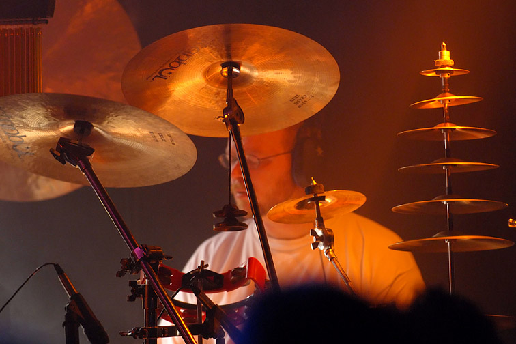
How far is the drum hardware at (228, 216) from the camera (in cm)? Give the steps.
Endpoints: (212, 214), (247, 214)
Physical size: about 6.9 cm
Size in pixels = 247 - 212 = 35 px
Focal length: about 4260 px
Depth = focal length * physical size / size in pixels = 4260 * 6.9 / 35 = 839.8 cm
